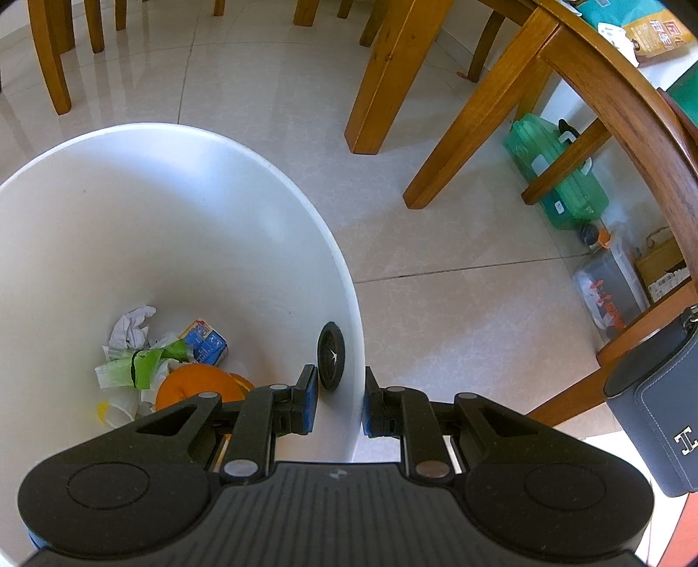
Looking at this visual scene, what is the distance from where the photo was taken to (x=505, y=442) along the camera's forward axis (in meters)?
0.059

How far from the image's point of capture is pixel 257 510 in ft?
0.137

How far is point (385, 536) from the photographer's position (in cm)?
3.7

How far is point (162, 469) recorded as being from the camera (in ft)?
0.153

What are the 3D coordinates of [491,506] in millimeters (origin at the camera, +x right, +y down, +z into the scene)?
(21, 34, 41)

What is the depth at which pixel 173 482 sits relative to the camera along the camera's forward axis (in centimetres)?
4.4

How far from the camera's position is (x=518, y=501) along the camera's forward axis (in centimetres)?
4.1

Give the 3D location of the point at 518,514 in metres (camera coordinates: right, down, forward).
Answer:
(0.025, 0.034, 0.038)

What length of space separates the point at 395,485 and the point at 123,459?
0.175 feet

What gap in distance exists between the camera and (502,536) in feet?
0.111

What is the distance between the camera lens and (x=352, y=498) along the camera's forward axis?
0.046 m

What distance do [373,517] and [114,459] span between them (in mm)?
51

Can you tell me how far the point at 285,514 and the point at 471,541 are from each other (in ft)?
0.093

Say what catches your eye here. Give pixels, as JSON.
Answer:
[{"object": "small blue carton", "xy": [205, 343]}, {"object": "white trash bin", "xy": [218, 227]}, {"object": "clear box", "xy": [611, 292]}, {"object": "pale tiled floor", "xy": [458, 305]}, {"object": "black round knob", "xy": [332, 356]}, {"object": "green plastic container", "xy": [582, 195]}]
